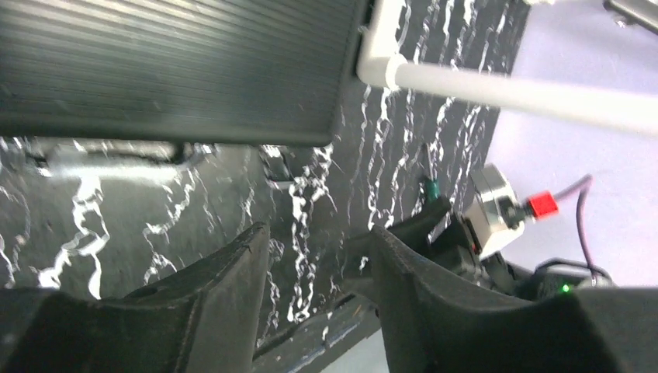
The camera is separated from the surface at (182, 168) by 25.4 centimeters.
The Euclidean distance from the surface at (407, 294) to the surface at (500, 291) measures 30.3 centimeters.
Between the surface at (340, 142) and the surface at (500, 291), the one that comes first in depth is the surface at (500, 291).
